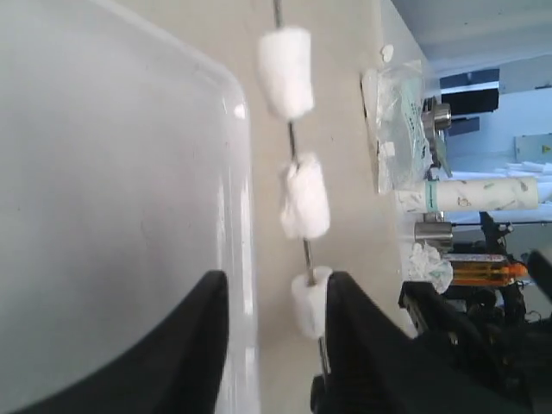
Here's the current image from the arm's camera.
Answer this for the image: the spot at (210, 15) closer to the camera than the spot at (392, 70)? Yes or no?
Yes.

Say the depth of the spot at (491, 247). (in cm) Use a full sentence.
Relative to the camera, the spot at (491, 247) sits at a depth of 152.2 cm.

Does the spot at (160, 55) or the spot at (33, 356) sit farther from the camera? Use a full sentence.
Between the spot at (160, 55) and the spot at (33, 356), the greater distance from the camera belongs to the spot at (160, 55).

Determine whether the spot at (544, 153) is located at a distance greater than 900 cm from the camera. Yes or no?
No.

Between the spot at (160, 55) and the spot at (491, 247), what's the distance? (in cm) Use a full sentence.
The distance from the spot at (160, 55) to the spot at (491, 247) is 155.9 cm.

